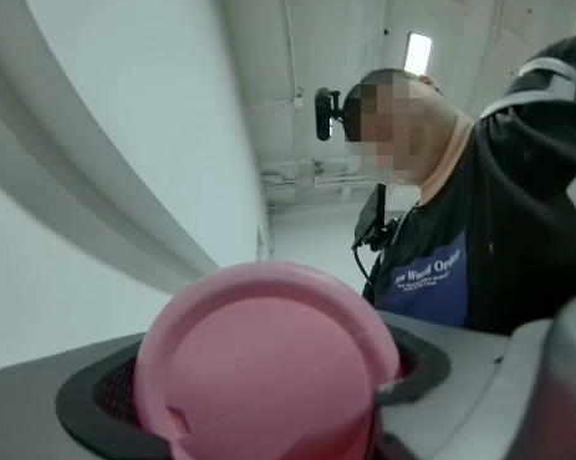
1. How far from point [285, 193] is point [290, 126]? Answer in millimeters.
1073 mm
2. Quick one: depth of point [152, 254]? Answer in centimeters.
55.4 cm
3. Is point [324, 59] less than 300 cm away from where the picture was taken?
Yes
